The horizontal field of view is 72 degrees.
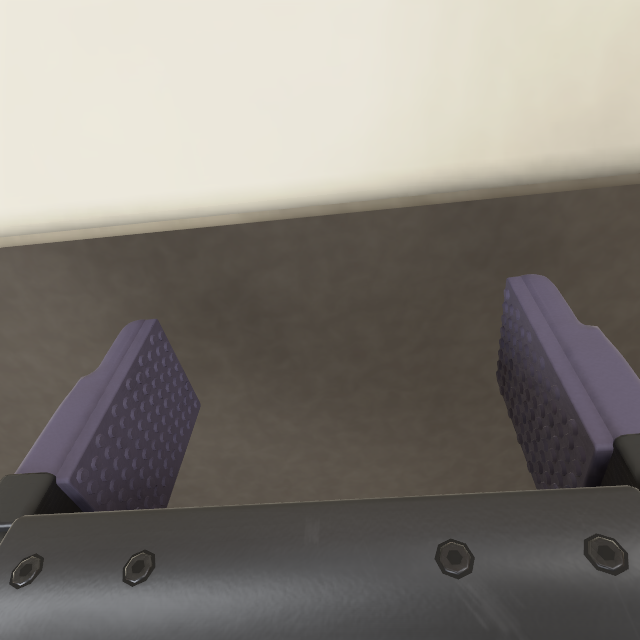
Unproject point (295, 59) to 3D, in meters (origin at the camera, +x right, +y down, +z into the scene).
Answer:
(-0.005, -0.053, 0.090)

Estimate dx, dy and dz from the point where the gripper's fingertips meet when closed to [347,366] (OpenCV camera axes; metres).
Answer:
(0.063, 0.104, 0.943)

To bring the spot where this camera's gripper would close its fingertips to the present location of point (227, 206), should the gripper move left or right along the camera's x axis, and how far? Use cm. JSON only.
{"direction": "left", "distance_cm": 2.6}

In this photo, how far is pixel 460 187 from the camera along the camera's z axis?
10.9 cm

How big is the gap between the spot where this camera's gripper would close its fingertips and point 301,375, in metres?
0.963

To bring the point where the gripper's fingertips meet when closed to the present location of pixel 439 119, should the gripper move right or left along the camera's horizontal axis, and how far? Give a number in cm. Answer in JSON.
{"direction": "right", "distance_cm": 2.3}

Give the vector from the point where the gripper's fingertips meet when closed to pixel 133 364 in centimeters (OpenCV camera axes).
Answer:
(-5.1, 0.3, -1.9)

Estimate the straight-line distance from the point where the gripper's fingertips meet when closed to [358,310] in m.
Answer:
0.864

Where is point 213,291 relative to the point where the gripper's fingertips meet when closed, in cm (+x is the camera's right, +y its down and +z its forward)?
(-23.3, -7.0, 82.1)

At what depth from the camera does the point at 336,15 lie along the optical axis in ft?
0.285

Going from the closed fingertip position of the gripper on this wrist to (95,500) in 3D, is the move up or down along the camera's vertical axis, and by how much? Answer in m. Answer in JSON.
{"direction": "down", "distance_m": 0.029}

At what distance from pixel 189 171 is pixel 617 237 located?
1049 millimetres

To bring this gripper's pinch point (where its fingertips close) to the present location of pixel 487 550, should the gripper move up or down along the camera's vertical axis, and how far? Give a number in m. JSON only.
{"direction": "down", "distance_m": 0.021}

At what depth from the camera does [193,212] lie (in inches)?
4.32

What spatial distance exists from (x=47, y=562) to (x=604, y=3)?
0.139 m

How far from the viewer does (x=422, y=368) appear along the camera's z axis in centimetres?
108.5

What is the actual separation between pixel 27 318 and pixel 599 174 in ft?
3.675

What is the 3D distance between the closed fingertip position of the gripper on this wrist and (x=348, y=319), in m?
0.873

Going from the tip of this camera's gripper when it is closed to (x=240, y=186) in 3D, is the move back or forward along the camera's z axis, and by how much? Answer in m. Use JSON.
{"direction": "back", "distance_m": 0.027}

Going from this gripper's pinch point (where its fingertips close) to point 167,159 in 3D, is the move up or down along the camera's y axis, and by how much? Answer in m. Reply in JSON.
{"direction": "up", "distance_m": 0.045}
